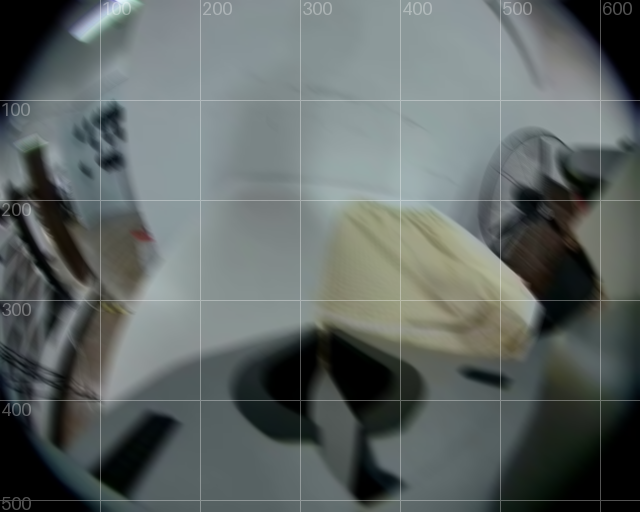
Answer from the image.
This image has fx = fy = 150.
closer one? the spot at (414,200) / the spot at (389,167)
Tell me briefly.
the spot at (389,167)
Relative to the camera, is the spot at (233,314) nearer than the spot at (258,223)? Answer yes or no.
Yes.
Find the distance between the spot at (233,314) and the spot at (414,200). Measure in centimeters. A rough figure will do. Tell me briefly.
Straight line: 72 cm.
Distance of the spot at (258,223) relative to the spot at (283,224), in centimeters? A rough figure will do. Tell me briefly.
Best guess: 4 cm.
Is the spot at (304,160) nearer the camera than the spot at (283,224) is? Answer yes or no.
No.
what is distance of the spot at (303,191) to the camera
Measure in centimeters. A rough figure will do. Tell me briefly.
Looks like 40 cm.
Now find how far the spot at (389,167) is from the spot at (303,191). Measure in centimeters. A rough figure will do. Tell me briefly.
roughly 35 cm
